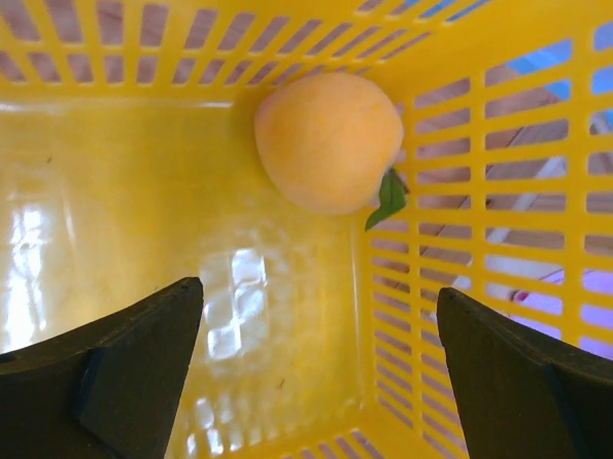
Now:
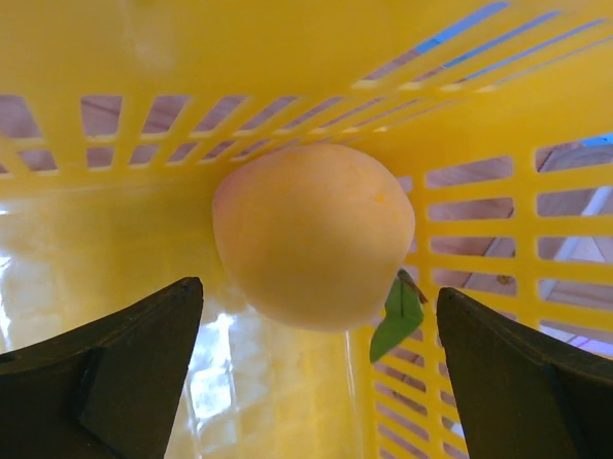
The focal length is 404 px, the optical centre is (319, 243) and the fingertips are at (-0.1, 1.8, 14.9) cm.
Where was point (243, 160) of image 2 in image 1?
[282, 84]
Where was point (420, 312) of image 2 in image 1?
[404, 199]
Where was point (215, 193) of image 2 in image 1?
[258, 113]
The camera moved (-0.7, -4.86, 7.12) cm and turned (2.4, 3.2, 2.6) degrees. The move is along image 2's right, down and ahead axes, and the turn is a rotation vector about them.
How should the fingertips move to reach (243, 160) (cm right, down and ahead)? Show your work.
Same point in image 1: (282, 84)
Lens distortion: small
Without the rotation = (282, 84) rotated by (-2.4, -3.2, -2.6) degrees = (253, 105)
Parallax in y = 105 − 160 = -55 px
Pixels from centre = 105 − 243 = -138 px
Depth = (focal length × move down − pixels from centre × move ahead) ÷ parallax = (404 × (-4.86) − (-138) × 7.12) ÷ (-55) = (-1963.44 − (-982.56)) ÷ (-55) = -980.88 ÷ (-55) = 17.8 cm
Right of the camera = (x − centre x) × depth ÷ focal length = (243 − 319) × 17.8 ÷ 404 = -3.3 cm
Down from the camera = (y − centre y) × depth ÷ focal length = (160 − 243) × 17.8 ÷ 404 = -3.7 cm
From the fingertips = (right, down, depth) − fingertips = (-3.3, -3.7, 17.8) − (-0.1, 1.8, 14.9) = (-3.2, -5.5, 2.9) cm
Is that point where the fingertips would close? no
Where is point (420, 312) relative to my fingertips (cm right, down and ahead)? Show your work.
Same point in image 1: (404, 199)
Lens distortion: small
Without the rotation = (404, 199) rotated by (-2.4, -3.2, -2.6) degrees = (379, 213)
Parallax in y = 213 − 312 = -99 px
Pixels from centre = 213 − 243 = -30 px
Depth = (focal length × move down − pixels from centre × move ahead) ÷ parallax = (404 × (-4.86) − (-30) × 7.12) ÷ (-99) = (-1963.44 − (-213.6)) ÷ (-99) = -1749.84 ÷ (-99) = 17.7 cm
Right of the camera = (x − centre x) × depth ÷ focal length = (420 − 319) × 17.7 ÷ 404 = 4.4 cm
Down from the camera = (y − centre y) × depth ÷ focal length = (312 − 243) × 17.7 ÷ 404 = 3.0 cm
From the fingertips = (right, down, depth) − fingertips = (4.4, 3.0, 17.7) − (-0.1, 1.8, 14.9) = (4.5, 1.2, 2.8) cm
Is that point where the fingertips would close? no
